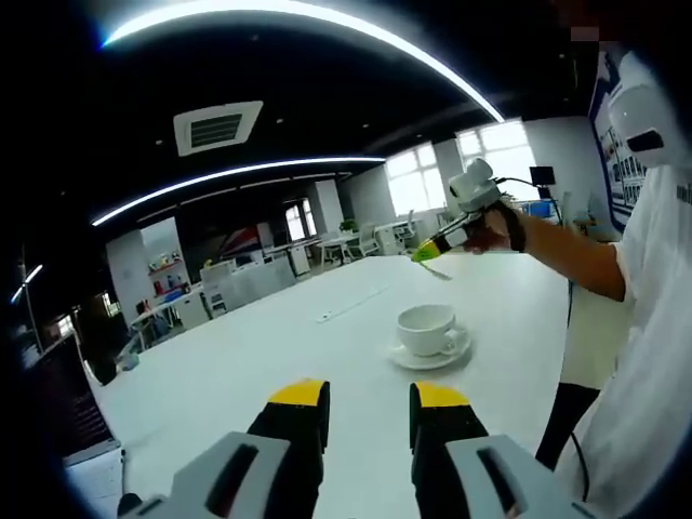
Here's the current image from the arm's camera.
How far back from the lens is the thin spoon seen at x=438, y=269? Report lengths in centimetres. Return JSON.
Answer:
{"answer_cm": 84.6}
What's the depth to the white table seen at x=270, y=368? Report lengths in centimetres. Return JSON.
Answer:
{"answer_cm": 43.7}
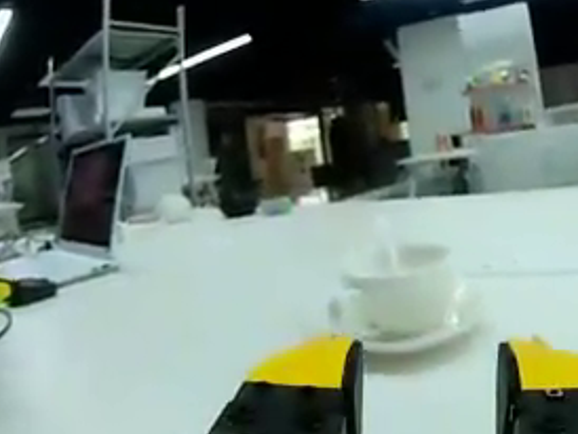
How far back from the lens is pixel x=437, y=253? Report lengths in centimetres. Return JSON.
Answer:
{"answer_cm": 37.4}
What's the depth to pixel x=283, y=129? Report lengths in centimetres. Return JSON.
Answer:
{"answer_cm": 522.9}
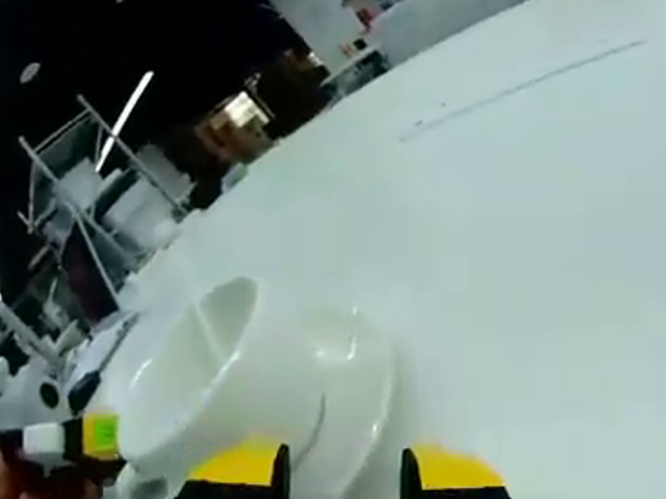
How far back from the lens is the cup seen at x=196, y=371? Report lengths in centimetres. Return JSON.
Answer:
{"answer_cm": 17.0}
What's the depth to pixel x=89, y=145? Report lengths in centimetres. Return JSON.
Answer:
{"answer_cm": 265.1}
